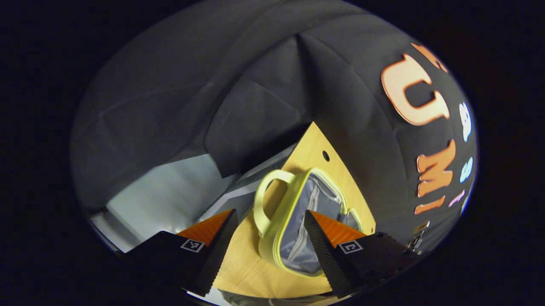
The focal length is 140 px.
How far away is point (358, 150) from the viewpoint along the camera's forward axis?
0.557 metres

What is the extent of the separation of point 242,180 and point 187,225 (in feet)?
1.682

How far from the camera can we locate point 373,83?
341 mm

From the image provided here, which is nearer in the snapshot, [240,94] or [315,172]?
[315,172]

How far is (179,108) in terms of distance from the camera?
363mm

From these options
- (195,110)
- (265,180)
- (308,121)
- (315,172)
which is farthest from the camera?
(308,121)

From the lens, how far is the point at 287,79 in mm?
483

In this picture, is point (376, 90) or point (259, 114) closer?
point (376, 90)

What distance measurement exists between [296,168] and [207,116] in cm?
48.1

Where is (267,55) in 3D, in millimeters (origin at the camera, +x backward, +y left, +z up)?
(-372, 16, 420)

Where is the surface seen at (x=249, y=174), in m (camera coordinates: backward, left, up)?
(-0.793, 0.132, -0.130)

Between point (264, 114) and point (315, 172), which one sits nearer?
point (315, 172)

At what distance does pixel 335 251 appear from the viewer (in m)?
0.061

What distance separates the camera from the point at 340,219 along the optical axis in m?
0.307

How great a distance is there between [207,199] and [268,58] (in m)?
0.935

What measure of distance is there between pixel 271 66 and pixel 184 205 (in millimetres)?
971

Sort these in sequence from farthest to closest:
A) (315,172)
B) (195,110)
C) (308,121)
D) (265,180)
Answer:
(308,121) > (195,110) > (315,172) > (265,180)

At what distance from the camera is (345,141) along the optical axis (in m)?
0.571

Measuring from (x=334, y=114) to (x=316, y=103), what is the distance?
103 millimetres

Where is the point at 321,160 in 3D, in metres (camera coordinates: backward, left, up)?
(-0.492, -0.188, -0.023)

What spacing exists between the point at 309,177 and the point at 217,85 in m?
0.449

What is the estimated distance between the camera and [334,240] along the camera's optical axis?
0.076m

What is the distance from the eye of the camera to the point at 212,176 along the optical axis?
865 millimetres
